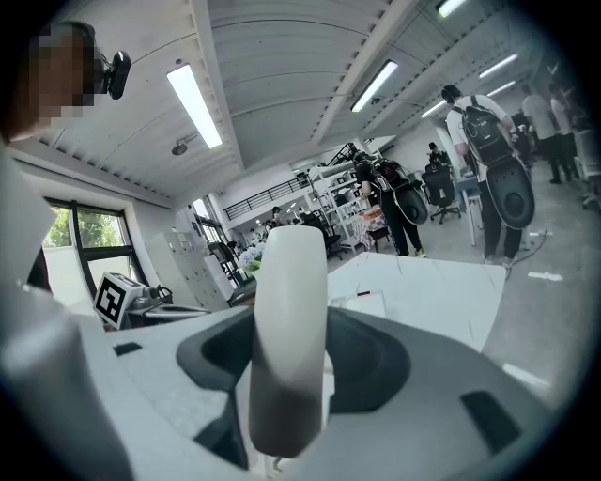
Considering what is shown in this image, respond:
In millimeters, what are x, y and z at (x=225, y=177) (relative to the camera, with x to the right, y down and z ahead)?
(-1510, -1412, 2818)

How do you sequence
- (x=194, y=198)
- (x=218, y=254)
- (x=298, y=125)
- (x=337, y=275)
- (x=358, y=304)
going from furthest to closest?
(x=218, y=254) → (x=194, y=198) → (x=298, y=125) → (x=337, y=275) → (x=358, y=304)

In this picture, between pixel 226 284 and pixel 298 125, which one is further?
pixel 226 284

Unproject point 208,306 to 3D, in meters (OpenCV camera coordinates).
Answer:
(-1.377, 1.070, 1.979)

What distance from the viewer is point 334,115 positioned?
2.14 m

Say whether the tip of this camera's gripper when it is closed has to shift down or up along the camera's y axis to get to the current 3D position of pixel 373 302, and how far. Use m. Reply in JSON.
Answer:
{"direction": "down", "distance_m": 0.112}

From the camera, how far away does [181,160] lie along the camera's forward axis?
180.9cm

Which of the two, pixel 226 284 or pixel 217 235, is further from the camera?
pixel 217 235

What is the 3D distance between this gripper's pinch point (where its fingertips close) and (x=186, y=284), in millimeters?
2297

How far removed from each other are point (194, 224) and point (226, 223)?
3.159 ft

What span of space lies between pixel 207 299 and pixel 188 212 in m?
2.80

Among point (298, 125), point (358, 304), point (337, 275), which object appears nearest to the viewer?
point (358, 304)

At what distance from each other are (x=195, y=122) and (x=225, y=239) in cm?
340.3

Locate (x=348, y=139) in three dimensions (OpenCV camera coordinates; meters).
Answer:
(1.565, -2.893, 3.403)

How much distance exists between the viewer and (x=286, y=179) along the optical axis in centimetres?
420.2

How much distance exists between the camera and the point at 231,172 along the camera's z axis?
2826mm

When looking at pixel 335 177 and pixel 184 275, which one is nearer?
pixel 184 275

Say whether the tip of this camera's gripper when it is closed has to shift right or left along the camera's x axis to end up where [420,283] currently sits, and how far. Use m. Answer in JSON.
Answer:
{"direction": "right", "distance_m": 0.411}

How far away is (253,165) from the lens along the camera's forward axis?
9.807 ft

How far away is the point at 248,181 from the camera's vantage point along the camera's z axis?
402.4 centimetres

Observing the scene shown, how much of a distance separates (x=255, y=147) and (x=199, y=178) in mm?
1389

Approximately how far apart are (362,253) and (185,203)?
3.62 meters

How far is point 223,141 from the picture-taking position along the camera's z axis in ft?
6.48

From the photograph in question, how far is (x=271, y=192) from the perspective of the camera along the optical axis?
414.2cm

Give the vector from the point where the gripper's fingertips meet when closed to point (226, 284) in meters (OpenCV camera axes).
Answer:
(-1.535, 0.945, 2.901)

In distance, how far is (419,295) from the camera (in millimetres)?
319

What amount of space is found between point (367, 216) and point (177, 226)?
12.804 ft
